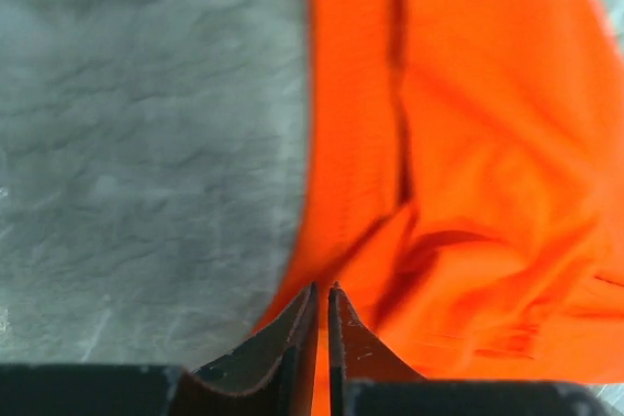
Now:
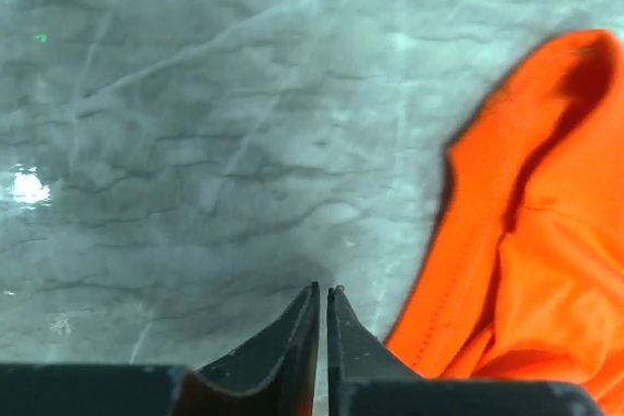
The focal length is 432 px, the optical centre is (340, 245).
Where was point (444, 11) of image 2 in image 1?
out of view
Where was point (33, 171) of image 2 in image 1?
out of view
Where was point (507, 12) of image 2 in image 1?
out of view
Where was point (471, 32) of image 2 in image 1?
out of view
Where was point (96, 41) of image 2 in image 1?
out of view
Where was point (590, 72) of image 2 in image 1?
out of view
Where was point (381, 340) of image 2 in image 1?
[293, 193]
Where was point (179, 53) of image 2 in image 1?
out of view
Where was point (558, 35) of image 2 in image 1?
out of view
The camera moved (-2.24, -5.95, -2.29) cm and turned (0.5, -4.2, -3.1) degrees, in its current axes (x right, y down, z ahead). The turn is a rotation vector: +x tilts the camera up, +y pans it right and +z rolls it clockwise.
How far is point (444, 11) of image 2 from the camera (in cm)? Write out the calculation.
Same point in image 1: out of view, so can't triangulate
Depth by eye ~ 12.4 cm
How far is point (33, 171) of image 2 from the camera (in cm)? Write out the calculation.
Same point in image 1: out of view, so can't triangulate
Depth by eye ~ 10.2 cm
